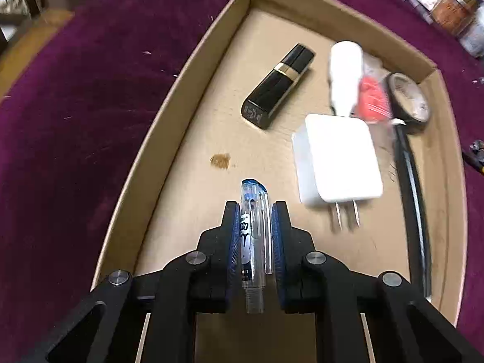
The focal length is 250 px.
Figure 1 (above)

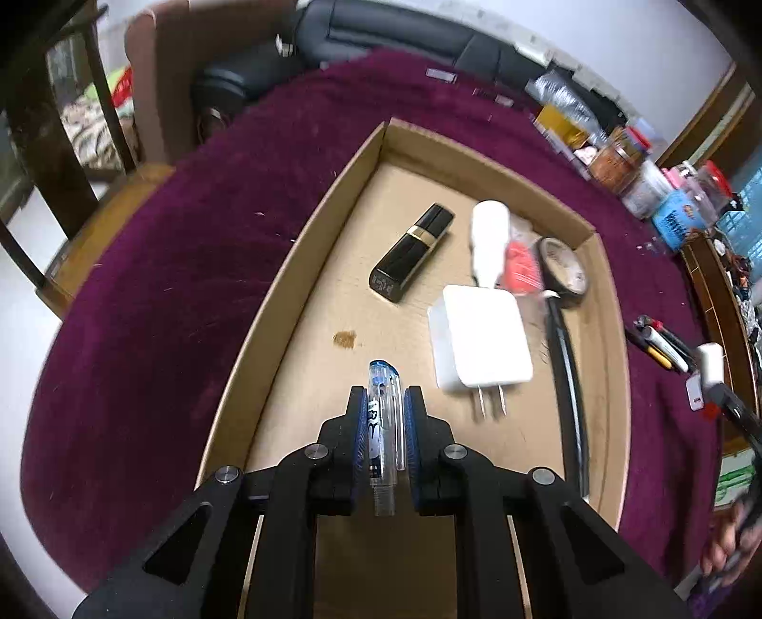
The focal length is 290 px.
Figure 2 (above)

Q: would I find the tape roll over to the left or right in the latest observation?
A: right
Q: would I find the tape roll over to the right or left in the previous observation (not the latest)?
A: right
